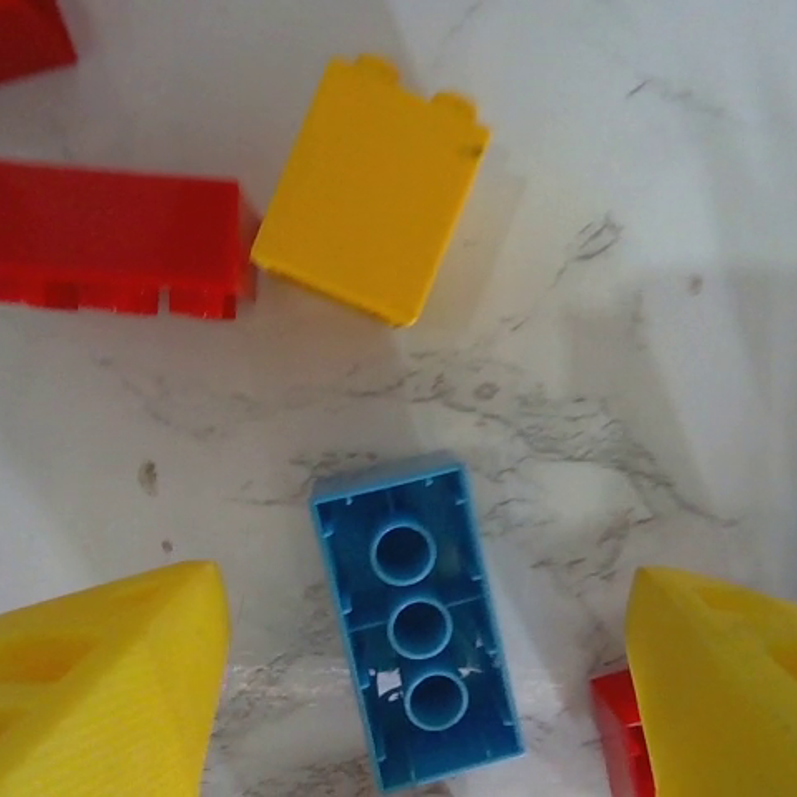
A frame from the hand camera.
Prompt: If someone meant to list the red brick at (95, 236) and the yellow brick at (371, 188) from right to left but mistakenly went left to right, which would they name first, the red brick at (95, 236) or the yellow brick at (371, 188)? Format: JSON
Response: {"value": "the red brick"}

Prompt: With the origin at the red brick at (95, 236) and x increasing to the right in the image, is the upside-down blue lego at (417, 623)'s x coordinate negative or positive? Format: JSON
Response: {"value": "positive"}

